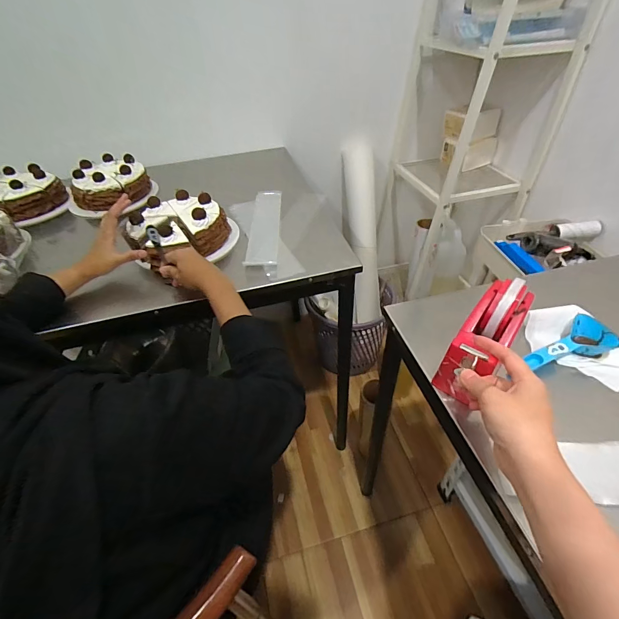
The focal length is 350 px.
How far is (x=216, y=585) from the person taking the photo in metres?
0.369

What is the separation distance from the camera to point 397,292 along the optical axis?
56.17 inches

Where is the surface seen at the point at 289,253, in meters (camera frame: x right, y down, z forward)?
(-0.038, -0.107, 0.666)

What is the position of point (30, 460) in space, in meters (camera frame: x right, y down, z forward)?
(-0.170, 0.092, 0.211)

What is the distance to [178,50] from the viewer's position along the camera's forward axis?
3.671 feet

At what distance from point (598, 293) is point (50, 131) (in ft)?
4.266

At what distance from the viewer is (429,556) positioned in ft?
3.005

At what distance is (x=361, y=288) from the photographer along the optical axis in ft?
4.154

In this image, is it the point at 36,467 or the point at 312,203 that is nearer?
the point at 36,467

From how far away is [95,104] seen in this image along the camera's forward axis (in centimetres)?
103.2

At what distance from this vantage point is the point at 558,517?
9.97 inches

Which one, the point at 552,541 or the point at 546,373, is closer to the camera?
the point at 552,541

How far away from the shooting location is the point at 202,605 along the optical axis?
360 mm

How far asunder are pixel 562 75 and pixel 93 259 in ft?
3.656

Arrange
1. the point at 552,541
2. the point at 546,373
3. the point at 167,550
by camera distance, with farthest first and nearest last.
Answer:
the point at 546,373, the point at 167,550, the point at 552,541

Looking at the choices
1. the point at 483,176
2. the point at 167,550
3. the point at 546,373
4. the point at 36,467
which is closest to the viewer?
the point at 36,467

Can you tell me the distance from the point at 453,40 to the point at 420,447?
3.728 ft

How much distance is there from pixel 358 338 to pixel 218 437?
34.81 inches

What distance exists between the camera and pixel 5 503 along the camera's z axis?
20.5 cm

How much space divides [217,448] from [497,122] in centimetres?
123.0

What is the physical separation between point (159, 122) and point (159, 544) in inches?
49.06

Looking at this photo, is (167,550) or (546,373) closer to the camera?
(167,550)

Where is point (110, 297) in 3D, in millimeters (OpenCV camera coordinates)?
(-388, -24, 679)
